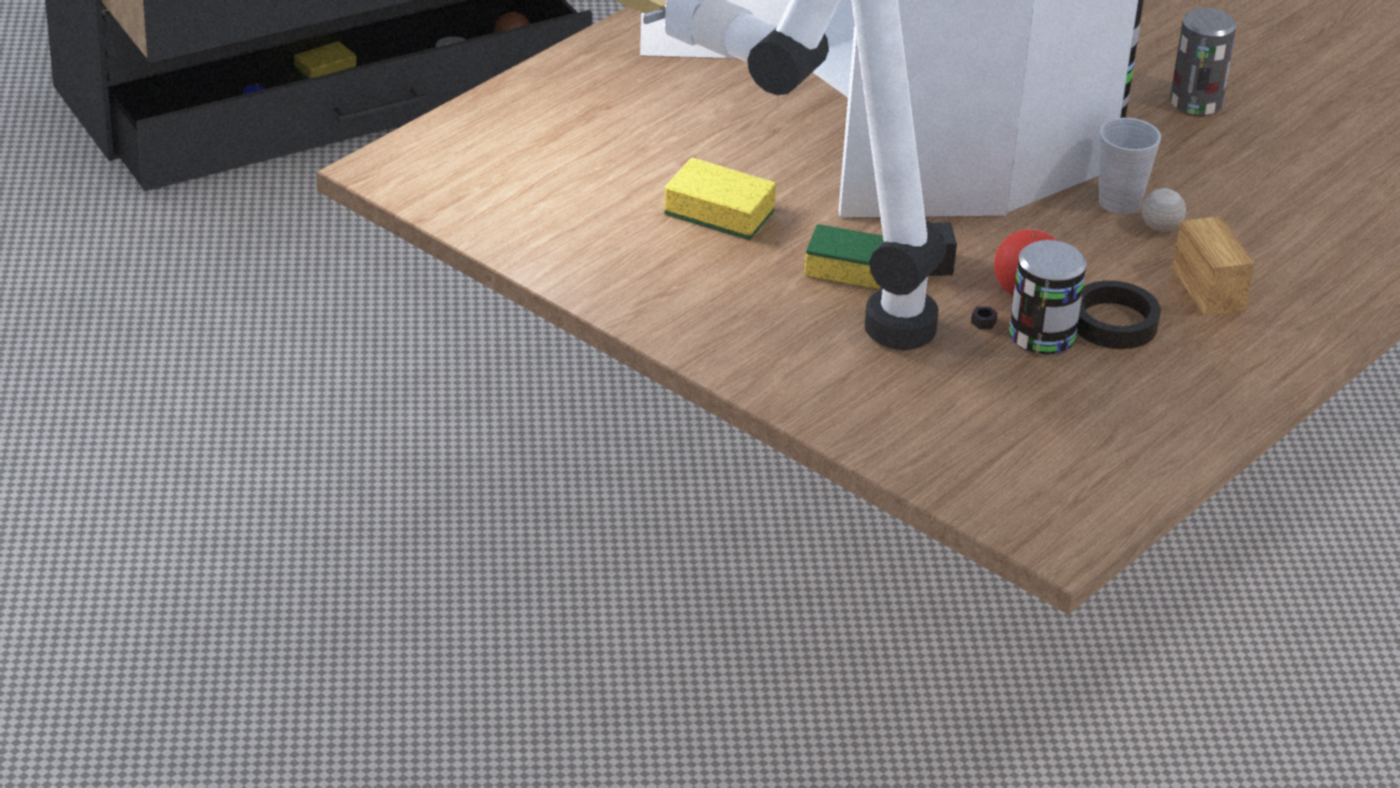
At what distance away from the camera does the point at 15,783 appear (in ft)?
13.477

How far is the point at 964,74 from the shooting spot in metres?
3.487

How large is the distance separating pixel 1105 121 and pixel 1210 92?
211 millimetres

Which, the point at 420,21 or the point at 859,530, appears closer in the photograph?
the point at 859,530

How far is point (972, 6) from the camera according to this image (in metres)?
3.433

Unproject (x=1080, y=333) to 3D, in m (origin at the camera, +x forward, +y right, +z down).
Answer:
(3.428, 0.426, -0.068)

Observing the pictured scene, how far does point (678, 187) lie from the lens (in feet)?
11.679

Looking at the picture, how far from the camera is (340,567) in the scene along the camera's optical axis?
448.9 cm

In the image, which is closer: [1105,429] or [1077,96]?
[1105,429]

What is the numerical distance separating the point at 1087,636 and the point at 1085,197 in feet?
3.239

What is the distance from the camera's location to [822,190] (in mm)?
3641

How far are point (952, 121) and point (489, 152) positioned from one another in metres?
0.564

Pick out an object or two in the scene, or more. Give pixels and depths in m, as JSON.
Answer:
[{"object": "ball", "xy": [1163, 210], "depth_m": 3.570}]

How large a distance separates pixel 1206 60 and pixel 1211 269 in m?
0.422

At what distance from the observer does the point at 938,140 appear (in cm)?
353.8

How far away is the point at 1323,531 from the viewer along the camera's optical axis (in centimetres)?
465.9

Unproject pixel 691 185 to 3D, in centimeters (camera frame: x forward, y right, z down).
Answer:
(356.4, -1.0, -24.3)

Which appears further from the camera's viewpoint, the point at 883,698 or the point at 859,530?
the point at 859,530
